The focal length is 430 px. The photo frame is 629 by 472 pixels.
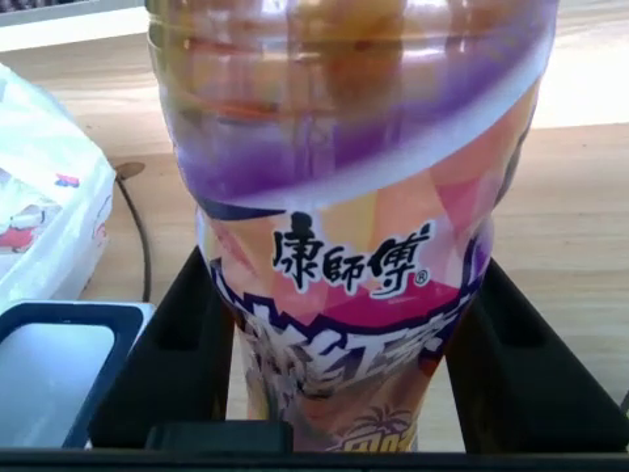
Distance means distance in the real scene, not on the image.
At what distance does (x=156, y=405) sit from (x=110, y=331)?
0.153m

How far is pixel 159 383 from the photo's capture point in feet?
0.237

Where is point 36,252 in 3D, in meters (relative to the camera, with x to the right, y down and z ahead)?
(-0.183, 0.011, 0.272)

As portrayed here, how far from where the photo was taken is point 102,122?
20.20 inches

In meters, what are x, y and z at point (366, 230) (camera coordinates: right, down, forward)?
(0.007, -0.001, 0.063)

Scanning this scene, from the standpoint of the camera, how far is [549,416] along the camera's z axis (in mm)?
67

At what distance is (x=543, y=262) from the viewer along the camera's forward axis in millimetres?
297

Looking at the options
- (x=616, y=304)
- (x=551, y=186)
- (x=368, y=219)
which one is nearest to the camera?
(x=368, y=219)

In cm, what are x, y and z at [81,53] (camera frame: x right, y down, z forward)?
(-25.4, -20.0, 45.4)

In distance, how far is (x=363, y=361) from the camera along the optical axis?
8.0cm

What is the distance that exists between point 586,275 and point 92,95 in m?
0.523

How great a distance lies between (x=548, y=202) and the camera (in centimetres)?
34.8

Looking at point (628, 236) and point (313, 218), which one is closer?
point (313, 218)

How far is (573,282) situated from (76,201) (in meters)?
0.336

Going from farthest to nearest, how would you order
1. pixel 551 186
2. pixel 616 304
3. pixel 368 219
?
pixel 551 186 → pixel 616 304 → pixel 368 219

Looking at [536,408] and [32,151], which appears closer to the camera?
[536,408]

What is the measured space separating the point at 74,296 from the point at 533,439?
333 mm

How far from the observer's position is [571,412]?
0.068m

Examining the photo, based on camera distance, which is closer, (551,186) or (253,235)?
(253,235)

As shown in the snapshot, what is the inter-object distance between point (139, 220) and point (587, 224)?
14.98 inches

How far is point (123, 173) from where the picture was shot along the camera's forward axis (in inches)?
19.57

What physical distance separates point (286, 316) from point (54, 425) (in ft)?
0.497

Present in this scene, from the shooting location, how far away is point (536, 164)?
0.391m
